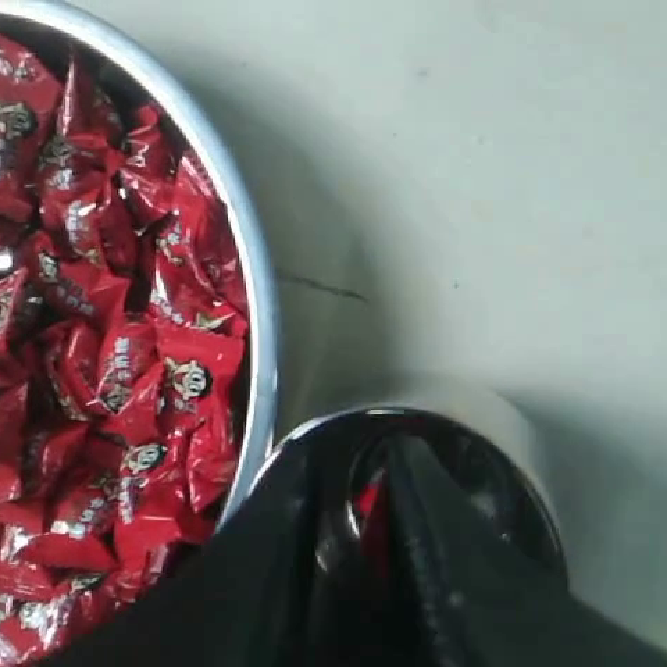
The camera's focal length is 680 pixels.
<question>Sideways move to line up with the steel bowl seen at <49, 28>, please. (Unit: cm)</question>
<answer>left: 9.0 cm</answer>
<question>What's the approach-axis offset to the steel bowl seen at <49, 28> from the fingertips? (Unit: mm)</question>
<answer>around 122 mm</answer>
